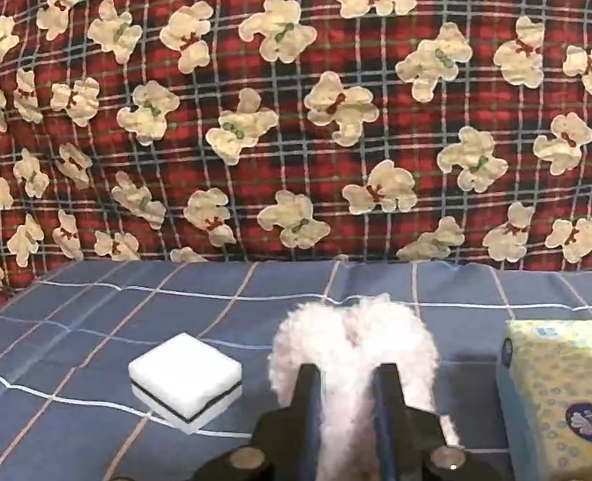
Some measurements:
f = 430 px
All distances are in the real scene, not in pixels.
| distance between the spot at (57, 176) and the spot at (157, 58) | 228 millimeters |
| depth to the spot at (45, 212) | 539 millimeters |
| 3D dist the spot at (455, 348) to the spot at (27, 368) | 353 millimeters |
| the spot at (455, 348) depth | 305 millimeters |
| direct distance the spot at (479, 328)–the spot at (181, 38) | 406 millimeters |
| less depth (the spot at (27, 368) vs the spot at (157, 58)) | The spot at (27, 368) |
| depth of the spot at (57, 176) | 509 millimeters |
